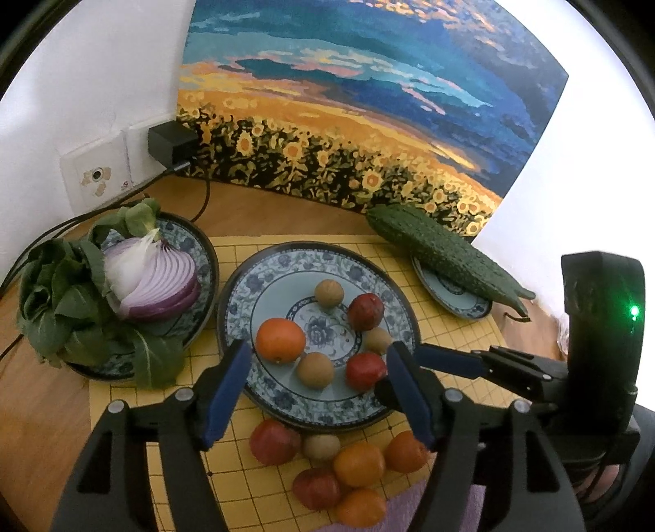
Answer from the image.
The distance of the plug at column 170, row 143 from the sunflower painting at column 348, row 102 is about 0.208 metres.
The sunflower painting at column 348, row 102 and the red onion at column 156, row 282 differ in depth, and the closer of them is the red onion.
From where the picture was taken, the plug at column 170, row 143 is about 0.215 metres away.
